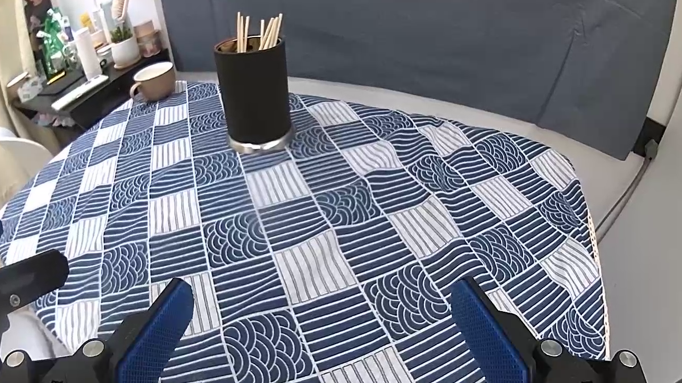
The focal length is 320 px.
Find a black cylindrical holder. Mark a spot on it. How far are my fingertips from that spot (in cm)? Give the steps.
Where the fingertips would meet: at (320, 279), depth ≈ 12.9 cm
Black cylindrical holder: at (256, 94), depth ≈ 44.0 cm
Forward = object depth - fingertip depth = 44.0 - 12.9 = 31.1 cm
Right of the fingertips ≈ -8.8 cm
Down from the fingertips ≈ -17.5 cm
Total distance = sqrt(forward^2 + right^2 + down^2) = sqrt(31.1^2 + (-8.8)^2 + (-17.5)^2) = 36.8 cm
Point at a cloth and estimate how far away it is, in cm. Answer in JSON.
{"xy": [319, 235], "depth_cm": 36.7}
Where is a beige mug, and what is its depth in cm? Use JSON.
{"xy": [155, 81], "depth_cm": 63.1}
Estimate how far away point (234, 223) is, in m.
0.39
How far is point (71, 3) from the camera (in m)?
0.75
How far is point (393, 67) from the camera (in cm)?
58.9
